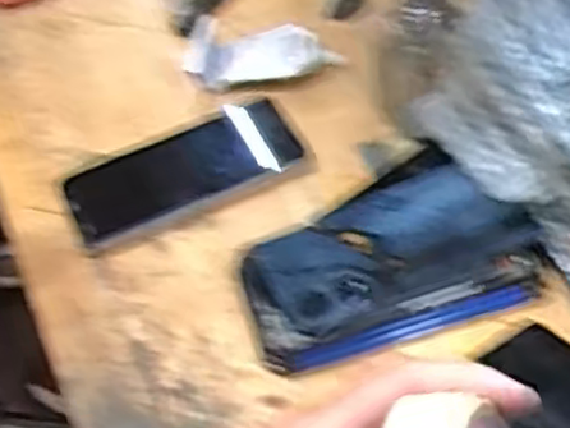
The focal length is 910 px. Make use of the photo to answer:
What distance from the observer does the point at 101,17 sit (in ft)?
2.439

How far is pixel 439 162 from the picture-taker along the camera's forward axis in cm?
57.3

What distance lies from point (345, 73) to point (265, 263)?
193 millimetres

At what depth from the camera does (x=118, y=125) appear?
65.8 cm

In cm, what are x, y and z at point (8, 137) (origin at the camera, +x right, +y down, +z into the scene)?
(-19.0, -5.2, 65.1)

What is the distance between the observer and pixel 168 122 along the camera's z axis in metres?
0.653

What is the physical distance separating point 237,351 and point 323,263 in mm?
72

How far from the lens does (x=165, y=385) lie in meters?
0.521

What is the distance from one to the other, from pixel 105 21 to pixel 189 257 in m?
0.251

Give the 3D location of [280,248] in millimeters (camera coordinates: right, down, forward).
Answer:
(-2, 21, 547)

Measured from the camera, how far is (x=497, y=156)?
20.95 inches

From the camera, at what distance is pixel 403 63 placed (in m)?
0.594

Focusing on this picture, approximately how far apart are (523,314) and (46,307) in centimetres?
28.5

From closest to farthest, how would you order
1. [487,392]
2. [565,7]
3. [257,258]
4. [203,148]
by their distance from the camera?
[487,392], [565,7], [257,258], [203,148]

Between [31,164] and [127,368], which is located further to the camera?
[31,164]

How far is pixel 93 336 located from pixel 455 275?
0.707 feet

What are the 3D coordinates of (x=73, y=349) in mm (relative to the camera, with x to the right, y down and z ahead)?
(-123, 80, 538)

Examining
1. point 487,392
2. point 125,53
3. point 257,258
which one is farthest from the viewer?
point 125,53

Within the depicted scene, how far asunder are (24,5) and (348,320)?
1.337 feet

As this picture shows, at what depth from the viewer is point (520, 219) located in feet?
1.750

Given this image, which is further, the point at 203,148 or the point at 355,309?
the point at 203,148

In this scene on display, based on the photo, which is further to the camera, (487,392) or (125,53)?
(125,53)

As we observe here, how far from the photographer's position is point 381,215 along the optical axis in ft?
1.809
